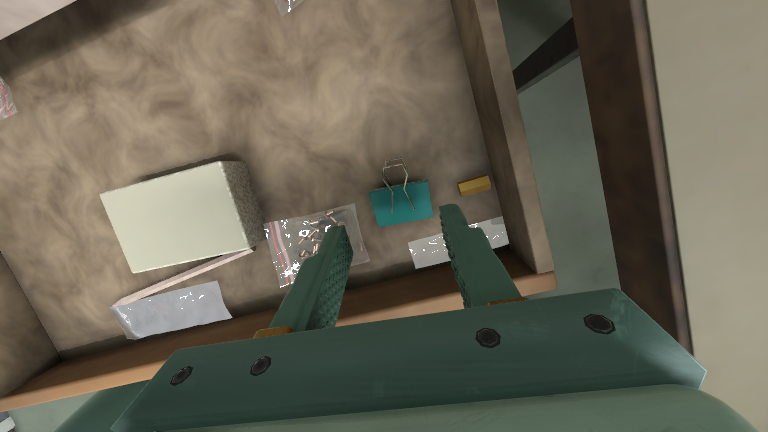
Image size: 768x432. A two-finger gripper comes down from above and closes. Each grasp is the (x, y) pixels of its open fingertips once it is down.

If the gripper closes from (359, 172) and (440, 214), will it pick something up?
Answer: No

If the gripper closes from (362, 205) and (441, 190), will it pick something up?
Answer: Yes

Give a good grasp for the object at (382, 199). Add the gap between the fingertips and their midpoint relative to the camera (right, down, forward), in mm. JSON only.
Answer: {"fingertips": [[358, 207], [445, 191]], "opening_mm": 63, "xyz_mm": [12, -12, 193]}

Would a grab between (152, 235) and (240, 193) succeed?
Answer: No

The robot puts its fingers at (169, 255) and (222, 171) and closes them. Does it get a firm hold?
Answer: No

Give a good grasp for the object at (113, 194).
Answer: [[179, 160], [217, 264]]

